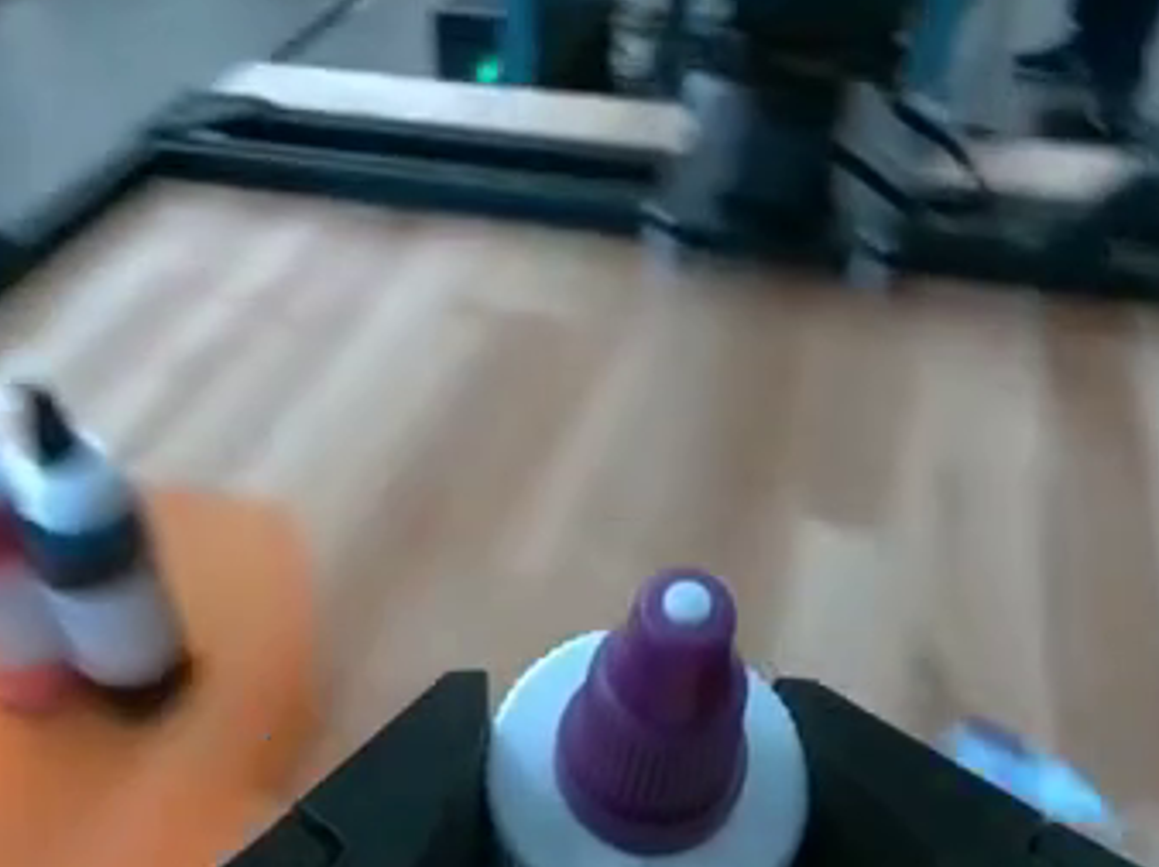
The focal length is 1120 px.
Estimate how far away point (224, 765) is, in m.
0.347
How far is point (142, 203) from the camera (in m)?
0.633
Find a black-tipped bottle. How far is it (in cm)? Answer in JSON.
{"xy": [90, 553], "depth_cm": 30.9}
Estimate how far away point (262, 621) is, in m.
0.393
